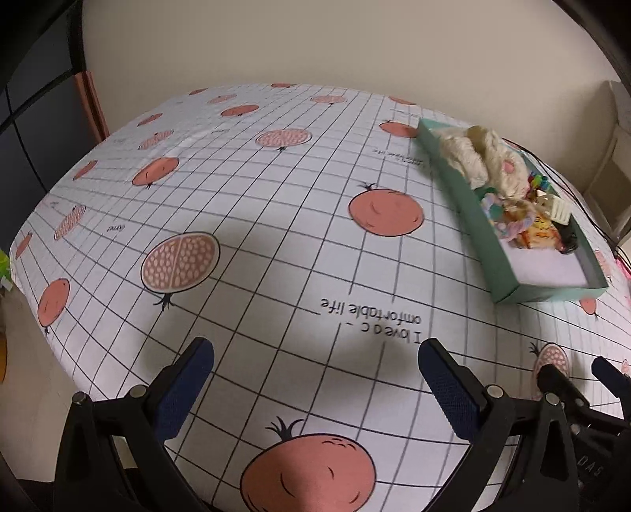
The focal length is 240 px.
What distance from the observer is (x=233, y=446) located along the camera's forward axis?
0.329 ft

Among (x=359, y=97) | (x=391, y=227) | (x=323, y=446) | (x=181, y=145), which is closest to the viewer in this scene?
(x=323, y=446)

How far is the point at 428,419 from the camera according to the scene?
0.354 ft

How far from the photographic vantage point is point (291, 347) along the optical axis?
0.135 m

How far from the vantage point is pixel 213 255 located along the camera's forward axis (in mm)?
172

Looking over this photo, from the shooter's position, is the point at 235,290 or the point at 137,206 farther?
the point at 137,206

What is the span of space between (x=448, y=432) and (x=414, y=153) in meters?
0.303

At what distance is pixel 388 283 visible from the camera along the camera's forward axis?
0.524ft

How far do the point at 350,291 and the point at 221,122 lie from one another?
0.365m

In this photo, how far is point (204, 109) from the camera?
39.1cm

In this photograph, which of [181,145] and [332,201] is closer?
[332,201]

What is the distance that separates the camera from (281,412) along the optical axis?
114 mm

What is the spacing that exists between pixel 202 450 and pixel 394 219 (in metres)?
0.218

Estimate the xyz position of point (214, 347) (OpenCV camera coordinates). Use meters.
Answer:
(-0.060, 0.047, 0.133)

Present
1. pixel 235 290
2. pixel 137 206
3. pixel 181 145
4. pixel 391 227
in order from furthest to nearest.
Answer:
pixel 181 145
pixel 137 206
pixel 391 227
pixel 235 290

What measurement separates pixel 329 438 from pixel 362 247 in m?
0.131

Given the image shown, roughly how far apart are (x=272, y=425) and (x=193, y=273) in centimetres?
11.8

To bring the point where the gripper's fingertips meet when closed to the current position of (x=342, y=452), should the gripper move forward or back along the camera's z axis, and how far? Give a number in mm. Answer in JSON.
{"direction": "back", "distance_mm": 30}

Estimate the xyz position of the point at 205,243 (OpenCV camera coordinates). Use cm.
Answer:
(-8.7, -2.2, 17.9)

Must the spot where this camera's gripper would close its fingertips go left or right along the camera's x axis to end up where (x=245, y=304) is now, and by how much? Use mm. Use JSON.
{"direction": "left", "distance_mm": 44}

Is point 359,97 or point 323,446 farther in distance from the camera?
point 359,97

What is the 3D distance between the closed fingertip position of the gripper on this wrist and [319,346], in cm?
1.1

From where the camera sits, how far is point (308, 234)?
184 mm

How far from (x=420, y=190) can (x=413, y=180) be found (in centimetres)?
1.7

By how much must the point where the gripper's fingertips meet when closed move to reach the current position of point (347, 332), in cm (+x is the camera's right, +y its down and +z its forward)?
(2.0, 0.2, 1.0)

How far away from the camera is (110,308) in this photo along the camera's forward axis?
14.3 cm

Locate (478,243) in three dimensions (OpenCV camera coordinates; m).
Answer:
(0.142, -0.023, 0.173)
